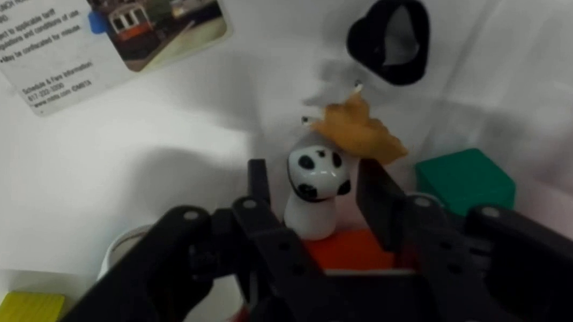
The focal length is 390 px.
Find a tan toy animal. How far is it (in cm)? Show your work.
Pixel: (359, 131)
Edges: (331, 104), (377, 161)
Size in the image = √((377 − 331)² + (161 − 104)²) = 73 px
Physical size ≈ 3.1 cm
Distance from the camera = focal length × physical size ÷ size in the image = 390 × 3.1 ÷ 73 = 16.6 cm
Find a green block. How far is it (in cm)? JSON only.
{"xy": [466, 179], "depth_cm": 16.5}
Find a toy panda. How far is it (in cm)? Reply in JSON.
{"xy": [318, 174], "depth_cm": 15.8}
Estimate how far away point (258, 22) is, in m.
0.145
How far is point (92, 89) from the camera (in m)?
0.154
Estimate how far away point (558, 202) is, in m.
0.201
